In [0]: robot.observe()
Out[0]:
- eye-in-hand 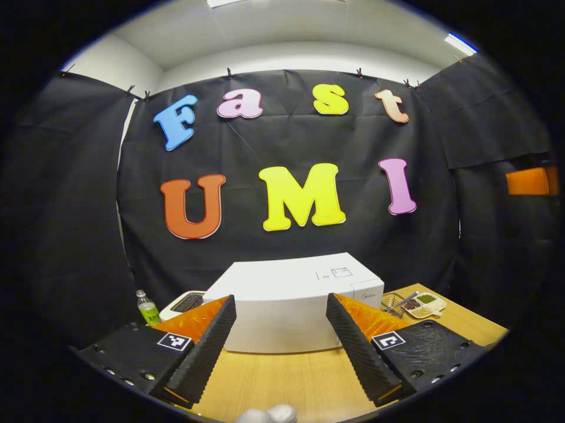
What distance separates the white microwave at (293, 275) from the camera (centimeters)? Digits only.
43.2

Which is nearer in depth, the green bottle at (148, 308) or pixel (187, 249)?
green bottle at (148, 308)

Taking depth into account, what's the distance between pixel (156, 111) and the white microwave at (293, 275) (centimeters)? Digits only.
110.4

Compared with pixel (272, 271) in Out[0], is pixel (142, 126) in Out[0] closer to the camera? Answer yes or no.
no

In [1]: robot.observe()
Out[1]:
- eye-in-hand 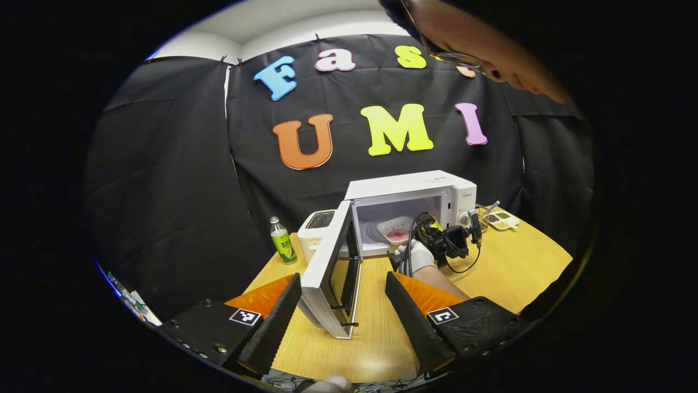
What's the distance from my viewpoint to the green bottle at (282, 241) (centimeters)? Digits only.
54.4

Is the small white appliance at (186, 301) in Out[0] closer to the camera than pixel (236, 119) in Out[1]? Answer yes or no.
yes

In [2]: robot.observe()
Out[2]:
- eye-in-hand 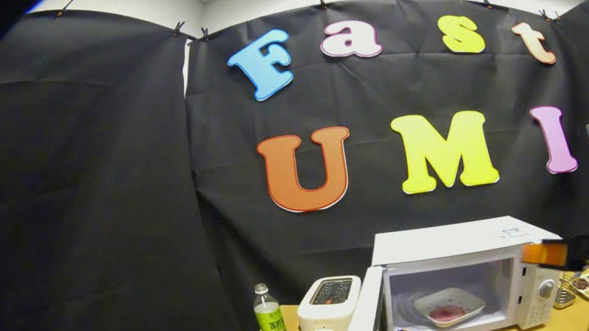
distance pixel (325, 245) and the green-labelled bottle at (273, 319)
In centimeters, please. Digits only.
36.5

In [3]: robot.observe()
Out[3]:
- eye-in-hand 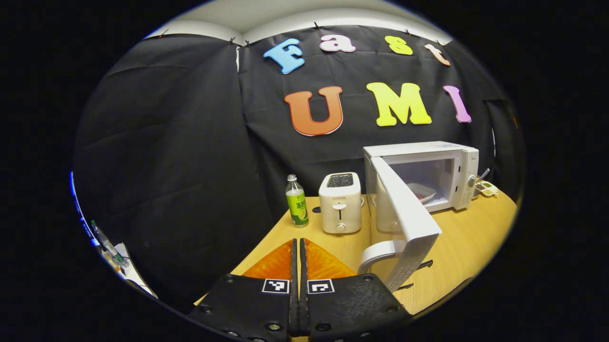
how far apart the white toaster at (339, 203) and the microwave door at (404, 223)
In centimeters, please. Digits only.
29.5

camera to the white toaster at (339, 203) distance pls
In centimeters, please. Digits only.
38.7

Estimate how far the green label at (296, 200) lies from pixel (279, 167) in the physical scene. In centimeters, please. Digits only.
39.7

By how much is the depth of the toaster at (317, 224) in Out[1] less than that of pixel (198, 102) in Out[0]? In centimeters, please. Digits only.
19.9

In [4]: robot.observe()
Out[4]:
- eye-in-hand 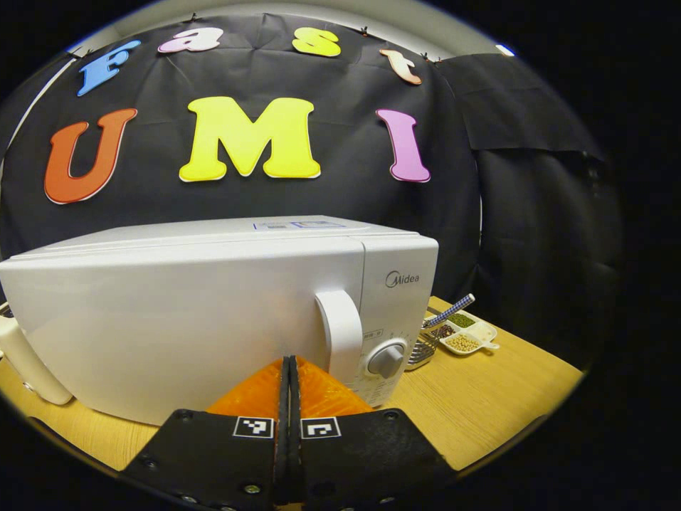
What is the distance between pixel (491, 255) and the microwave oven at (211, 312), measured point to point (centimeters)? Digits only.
99.7

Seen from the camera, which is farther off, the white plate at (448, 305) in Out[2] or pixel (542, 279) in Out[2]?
white plate at (448, 305) in Out[2]

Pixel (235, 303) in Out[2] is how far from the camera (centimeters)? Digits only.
82.9

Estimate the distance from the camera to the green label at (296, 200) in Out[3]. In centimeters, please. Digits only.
46.8

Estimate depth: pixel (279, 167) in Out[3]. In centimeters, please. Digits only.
82.5

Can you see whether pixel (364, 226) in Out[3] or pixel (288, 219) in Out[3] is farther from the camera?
pixel (288, 219) in Out[3]

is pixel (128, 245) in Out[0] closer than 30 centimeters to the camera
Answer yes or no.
no

